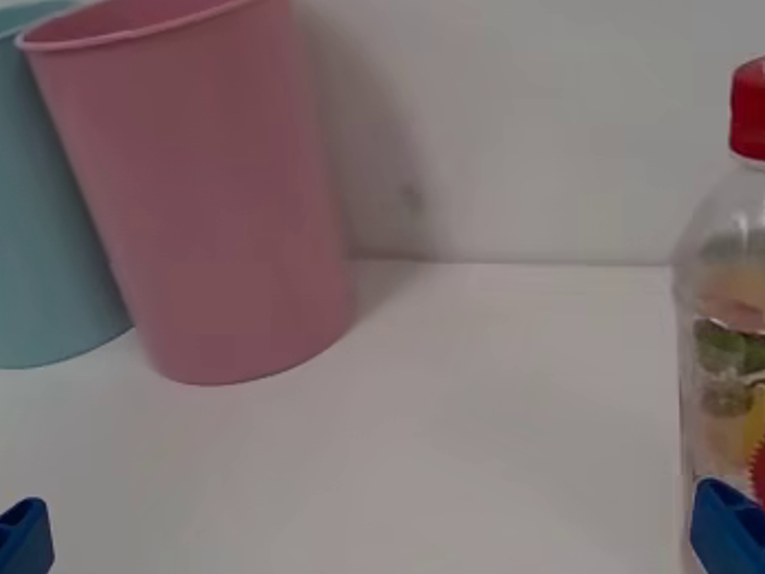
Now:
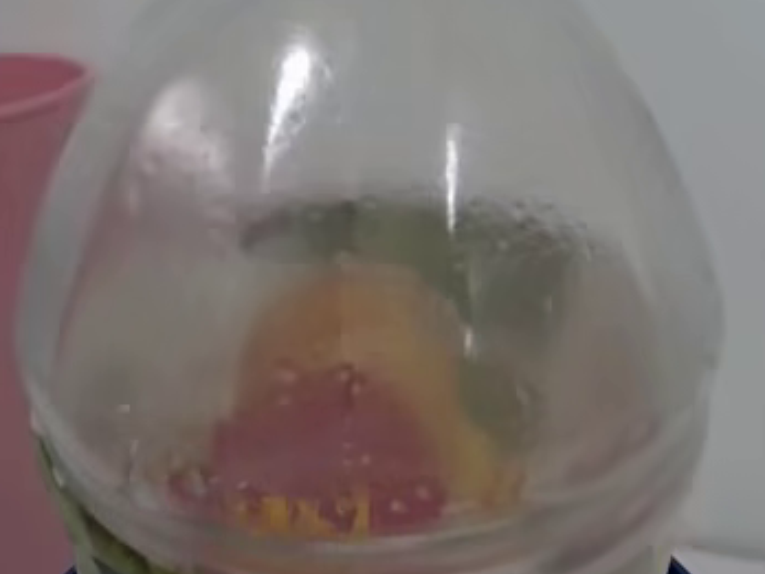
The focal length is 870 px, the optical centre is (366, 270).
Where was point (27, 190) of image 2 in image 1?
[264, 45]
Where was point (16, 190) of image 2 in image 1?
[259, 45]
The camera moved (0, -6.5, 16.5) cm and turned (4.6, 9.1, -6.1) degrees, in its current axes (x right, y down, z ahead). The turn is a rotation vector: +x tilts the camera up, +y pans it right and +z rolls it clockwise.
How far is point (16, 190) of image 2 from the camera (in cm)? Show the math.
Match in image 1: (259, 45)
Lens distortion: small
Without the rotation = (259, 45) rotated by (-4.6, -9.1, 6.1) degrees = (140, 95)
Parallax in x = 140 - 16 = 124 px
Pixels from centre = 140 - 366 = -226 px
Depth = (focal length × move right - pixels from centre × move ahead) / parallax = (870 × 0 - (-226) × 16.5) / 124 = (0 - (-3729)) / 124 = 3729 / 124 = 30.1 cm
